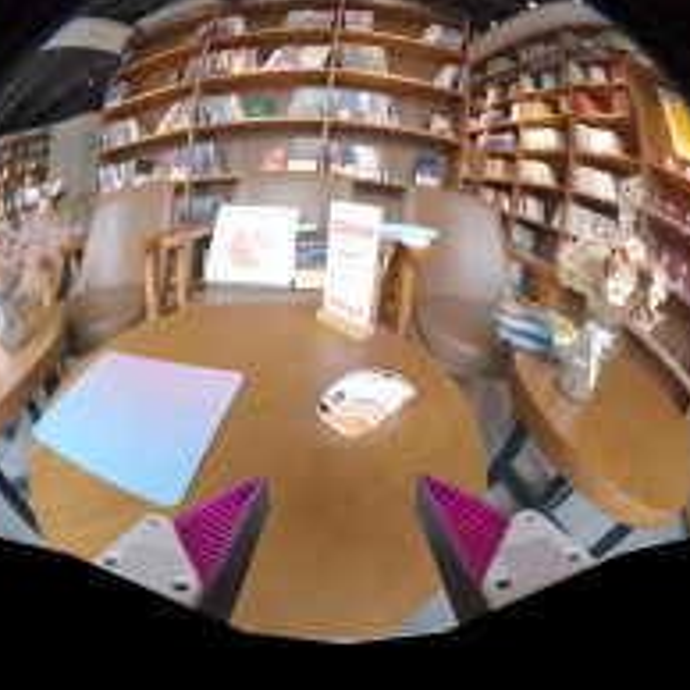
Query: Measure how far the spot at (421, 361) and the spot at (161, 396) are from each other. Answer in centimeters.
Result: Somewhere around 37.3 cm.
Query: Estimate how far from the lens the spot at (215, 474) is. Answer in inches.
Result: Roughly 10.1 in from the viewpoint.
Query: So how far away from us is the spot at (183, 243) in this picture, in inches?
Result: 29.9 in.
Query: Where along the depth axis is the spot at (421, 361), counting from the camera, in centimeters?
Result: It's 47.1 cm away.
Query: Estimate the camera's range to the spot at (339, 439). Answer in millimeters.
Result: Roughly 316 mm.
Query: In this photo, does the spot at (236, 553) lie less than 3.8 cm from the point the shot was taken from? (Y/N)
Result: N
